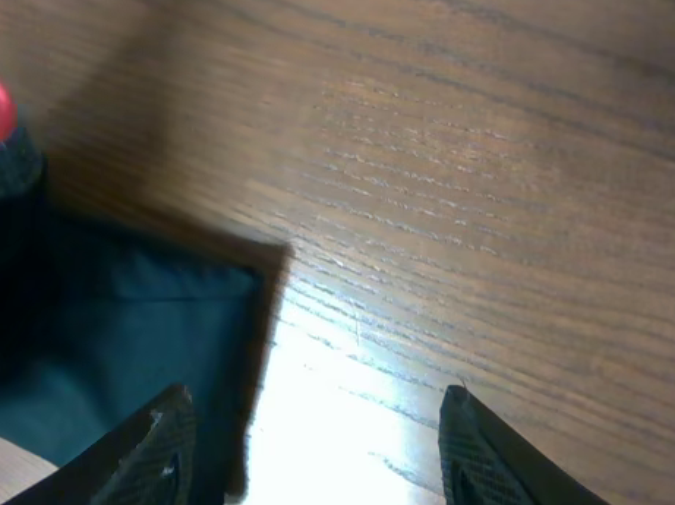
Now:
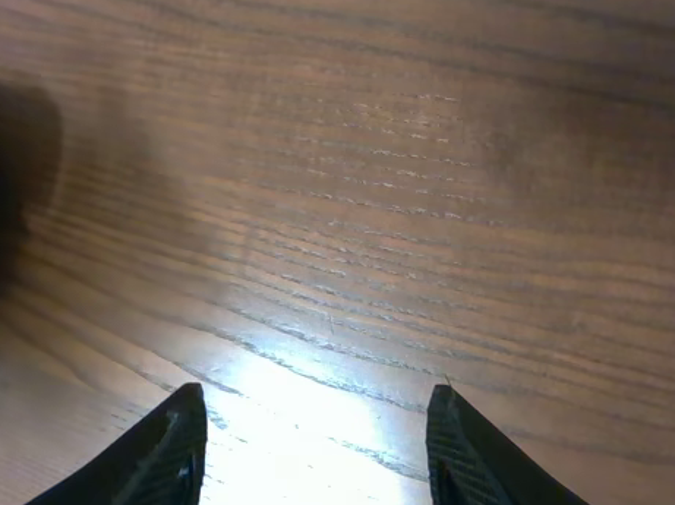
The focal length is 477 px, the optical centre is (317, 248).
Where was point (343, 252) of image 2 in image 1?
[377, 270]
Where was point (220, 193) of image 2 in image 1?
[263, 198]
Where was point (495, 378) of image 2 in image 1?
[508, 406]
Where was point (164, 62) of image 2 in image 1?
[219, 61]
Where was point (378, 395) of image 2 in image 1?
[395, 407]
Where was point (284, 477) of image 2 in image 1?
[298, 469]
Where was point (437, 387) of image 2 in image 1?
on the gripper
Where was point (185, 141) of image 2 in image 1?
[233, 143]
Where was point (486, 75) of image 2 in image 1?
[540, 117]
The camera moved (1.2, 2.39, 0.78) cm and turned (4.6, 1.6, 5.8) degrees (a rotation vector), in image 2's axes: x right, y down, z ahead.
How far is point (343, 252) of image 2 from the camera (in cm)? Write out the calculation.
Same point in image 1: (377, 270)
Lens distortion: small
With the camera's turn undone = (377, 270) rotated by (-4.6, -1.6, -5.8) degrees = (368, 303)
Disparity in y = 303 - 252 = 51 px
Pixels from centre = 303 - 248 = 55 px
Depth = (focal length * move down - pixels from centre * move ahead) / disparity = (477 * 2.39 - 55 * 0.78) / 51 = (1140.03 - 42.9) / 51 = 1097.13 / 51 = 21.5 cm
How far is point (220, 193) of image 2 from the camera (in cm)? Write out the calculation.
Same point in image 1: (263, 198)
Lens distortion: small
With the camera's turn undone = (263, 198) rotated by (-4.6, -1.6, -5.8) degrees = (247, 243)
Disparity in y = 243 - 193 = 50 px
Pixels from centre = 243 - 248 = -5 px
Depth = (focal length * move down - pixels from centre * move ahead) / disparity = (477 * 2.39 - (-5) * 0.78) / 50 = (1140.03 - (-3.9)) / 50 = 1143.93 / 50 = 22.9 cm
